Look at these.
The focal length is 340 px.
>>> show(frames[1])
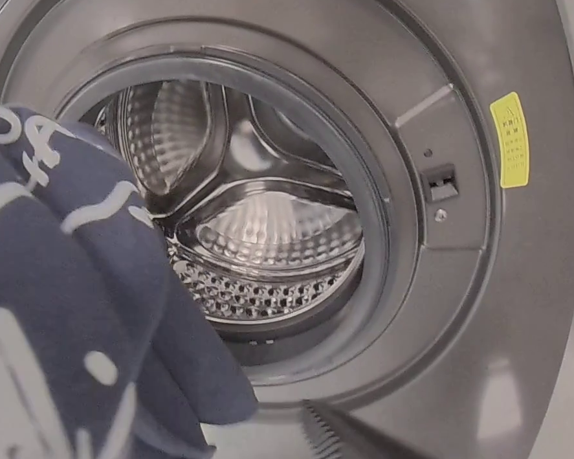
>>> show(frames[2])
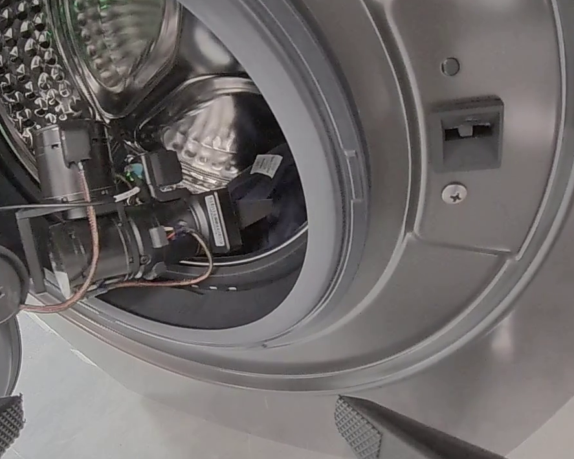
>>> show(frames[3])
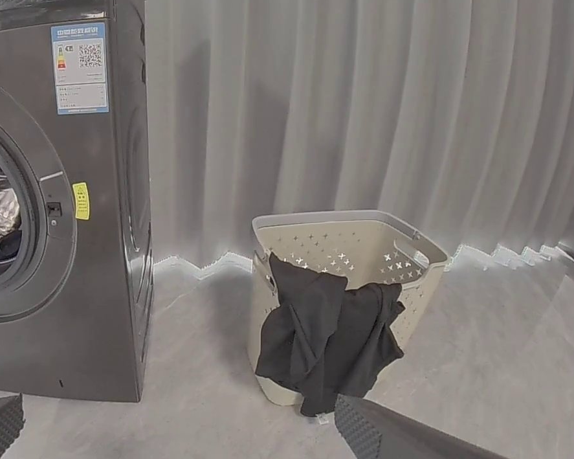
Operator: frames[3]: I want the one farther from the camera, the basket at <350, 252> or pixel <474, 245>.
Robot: Pixel <474, 245>
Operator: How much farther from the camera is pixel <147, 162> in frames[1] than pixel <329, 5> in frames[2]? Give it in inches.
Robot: 18.8 inches
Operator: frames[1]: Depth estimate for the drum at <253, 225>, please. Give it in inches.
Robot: 23.4 inches
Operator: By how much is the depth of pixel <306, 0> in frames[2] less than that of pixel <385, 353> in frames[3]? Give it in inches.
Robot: 21.1 inches
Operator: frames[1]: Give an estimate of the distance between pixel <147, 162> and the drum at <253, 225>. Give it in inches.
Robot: 8.7 inches
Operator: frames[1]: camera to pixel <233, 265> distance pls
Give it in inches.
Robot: 24.4 inches
